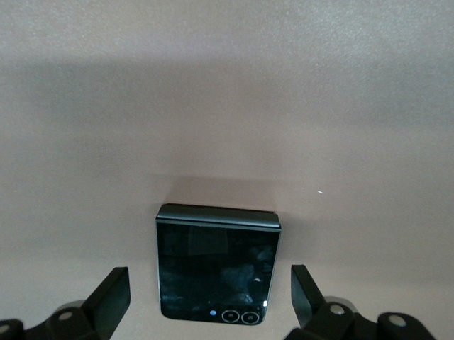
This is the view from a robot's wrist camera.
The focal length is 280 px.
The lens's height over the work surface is 14.6 cm.
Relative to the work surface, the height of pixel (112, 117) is 0.0 cm.
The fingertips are 1.8 cm off the work surface.
